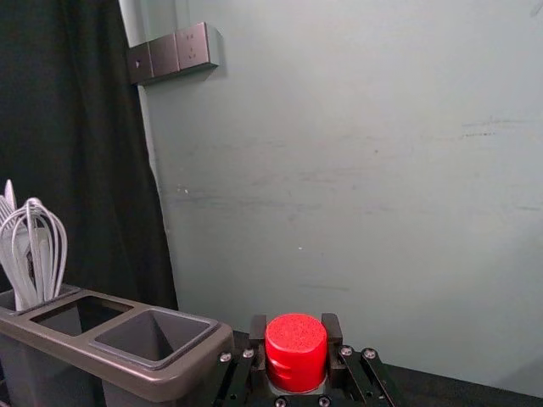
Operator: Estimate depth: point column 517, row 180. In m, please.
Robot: It's about 0.552 m away.
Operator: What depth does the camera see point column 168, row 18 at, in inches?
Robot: The depth is 32.0 in.
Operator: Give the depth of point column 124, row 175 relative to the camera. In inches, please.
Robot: 34.7 in or so.
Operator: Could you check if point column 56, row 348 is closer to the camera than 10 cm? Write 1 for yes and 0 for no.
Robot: 0
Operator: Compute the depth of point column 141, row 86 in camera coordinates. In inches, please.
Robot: Depth: 34.8 in.
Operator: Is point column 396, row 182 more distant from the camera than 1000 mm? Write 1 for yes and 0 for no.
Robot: 0
